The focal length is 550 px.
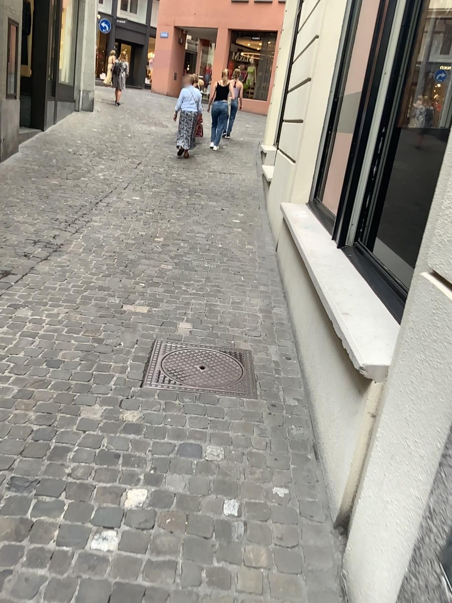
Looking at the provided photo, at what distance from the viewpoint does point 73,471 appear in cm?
209

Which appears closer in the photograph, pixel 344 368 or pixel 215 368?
pixel 344 368

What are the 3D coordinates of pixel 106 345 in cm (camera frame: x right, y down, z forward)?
(-68, 25, 315)

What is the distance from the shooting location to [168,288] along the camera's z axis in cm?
418

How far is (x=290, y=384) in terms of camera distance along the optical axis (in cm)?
299

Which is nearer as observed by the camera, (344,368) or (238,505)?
(238,505)

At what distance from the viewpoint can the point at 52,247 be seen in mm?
4725

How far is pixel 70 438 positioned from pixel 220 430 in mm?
655

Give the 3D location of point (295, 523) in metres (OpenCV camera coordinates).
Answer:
(0.25, 0.80, 1.99)

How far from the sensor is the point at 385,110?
10.5ft

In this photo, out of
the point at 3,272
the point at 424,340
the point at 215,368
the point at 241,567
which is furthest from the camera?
the point at 3,272

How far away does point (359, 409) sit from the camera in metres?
2.02

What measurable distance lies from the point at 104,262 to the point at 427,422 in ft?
11.8

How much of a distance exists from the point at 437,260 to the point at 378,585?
89 centimetres

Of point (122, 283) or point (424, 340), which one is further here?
point (122, 283)

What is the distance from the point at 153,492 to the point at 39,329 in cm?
156

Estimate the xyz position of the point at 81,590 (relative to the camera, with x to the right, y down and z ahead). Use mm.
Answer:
(-422, 840, 1608)

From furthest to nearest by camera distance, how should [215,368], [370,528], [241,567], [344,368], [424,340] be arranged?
[215,368] > [344,368] > [241,567] > [370,528] > [424,340]

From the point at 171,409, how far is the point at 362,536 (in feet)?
3.80

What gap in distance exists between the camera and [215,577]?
1.72 m

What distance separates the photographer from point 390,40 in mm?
3120

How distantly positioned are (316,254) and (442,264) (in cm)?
173

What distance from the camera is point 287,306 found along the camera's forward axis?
13.0 feet
